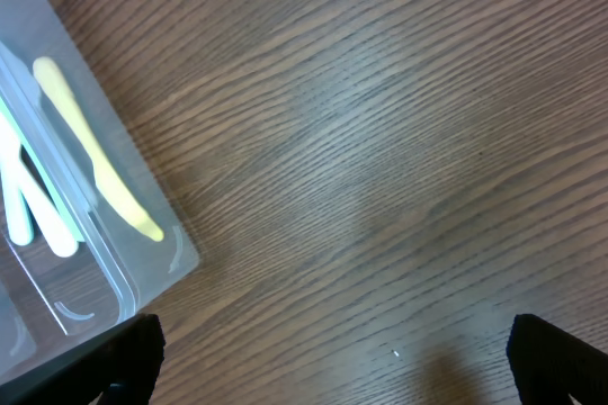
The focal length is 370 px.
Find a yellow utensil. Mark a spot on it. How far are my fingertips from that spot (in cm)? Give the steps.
Where the fingertips would meet: at (329, 335), depth ≈ 9.5 cm
Yellow utensil: at (114, 190), depth ≈ 28.9 cm
Ahead = object depth - fingertip depth = 28.9 - 9.5 = 19.4 cm
Right of the fingertips ≈ -17.2 cm
Down from the fingertips ≈ -4.3 cm
Straight-line distance = √(ahead² + right² + down²) = √(19.4² + (-17.2)² + (-4.3)²) = 26.3 cm
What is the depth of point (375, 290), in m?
0.27
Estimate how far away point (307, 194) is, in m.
0.27
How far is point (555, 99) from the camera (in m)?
0.24
